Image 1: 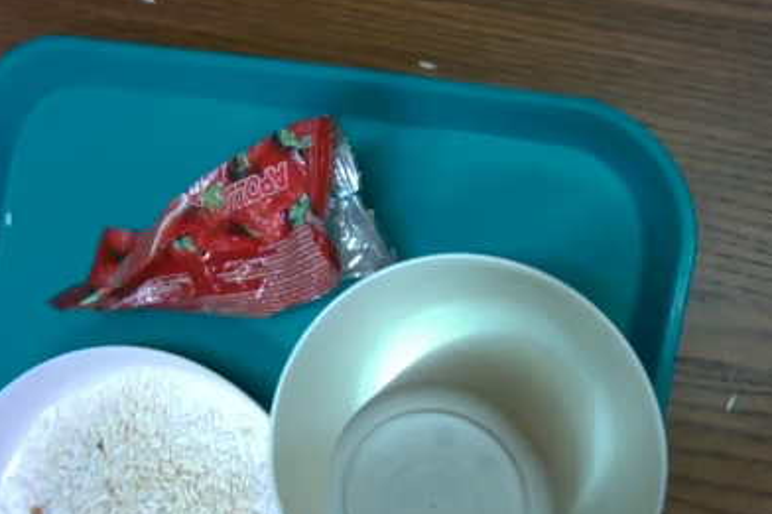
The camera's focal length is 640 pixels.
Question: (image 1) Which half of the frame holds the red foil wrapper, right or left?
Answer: left

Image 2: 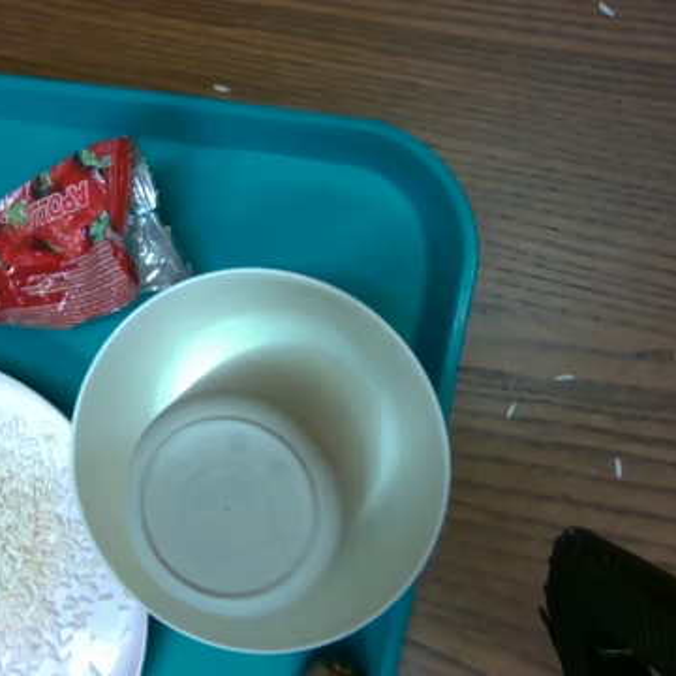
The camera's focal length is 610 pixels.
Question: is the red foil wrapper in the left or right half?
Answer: left

